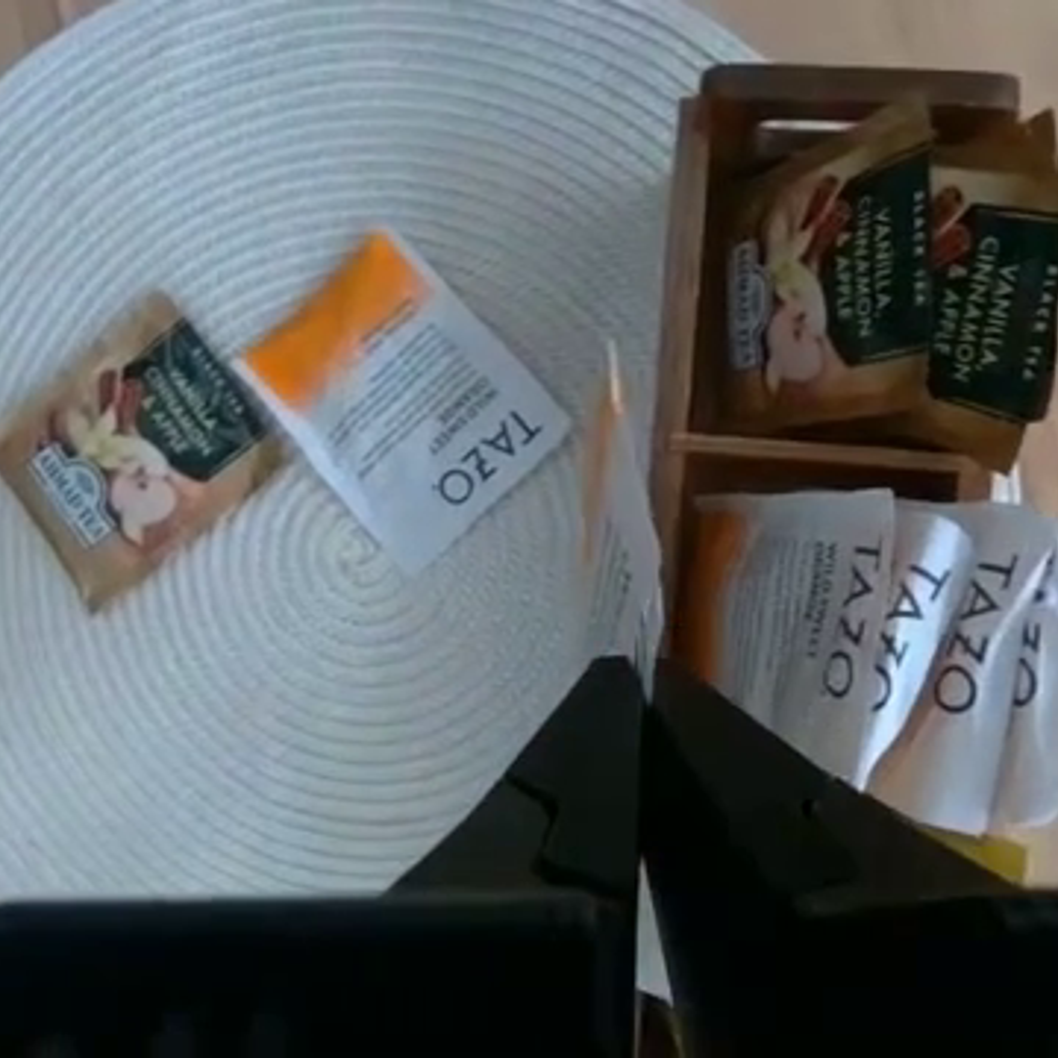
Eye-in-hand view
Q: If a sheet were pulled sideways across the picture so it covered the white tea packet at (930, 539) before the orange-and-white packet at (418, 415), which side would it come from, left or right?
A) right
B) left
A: A
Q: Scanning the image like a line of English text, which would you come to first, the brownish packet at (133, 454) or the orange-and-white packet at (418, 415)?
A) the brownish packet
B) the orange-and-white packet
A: A
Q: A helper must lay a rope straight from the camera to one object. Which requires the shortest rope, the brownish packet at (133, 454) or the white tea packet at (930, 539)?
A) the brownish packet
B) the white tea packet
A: B
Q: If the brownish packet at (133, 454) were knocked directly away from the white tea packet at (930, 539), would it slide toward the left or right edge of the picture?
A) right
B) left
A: B
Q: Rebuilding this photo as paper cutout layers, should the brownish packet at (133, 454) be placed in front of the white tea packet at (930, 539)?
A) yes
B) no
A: B
